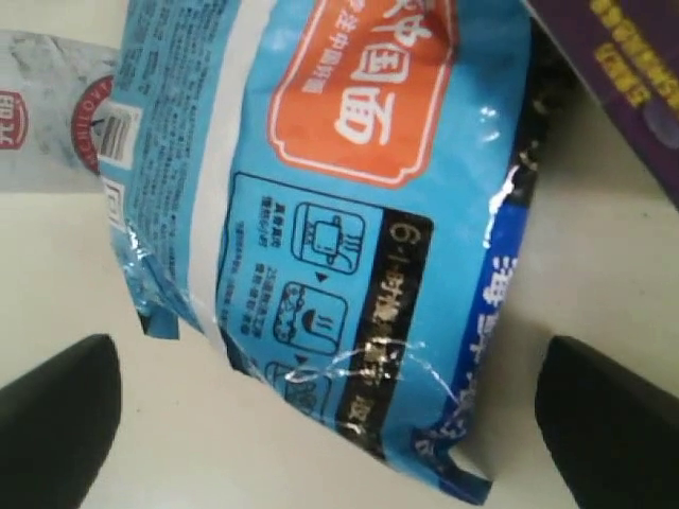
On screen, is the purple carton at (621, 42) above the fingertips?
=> Yes.
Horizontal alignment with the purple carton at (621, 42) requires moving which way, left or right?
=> The purple carton at (621, 42) lies to the gripper's right.
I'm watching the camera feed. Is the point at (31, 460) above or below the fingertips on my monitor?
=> In the photo, the point at (31, 460) is below the fingertips.
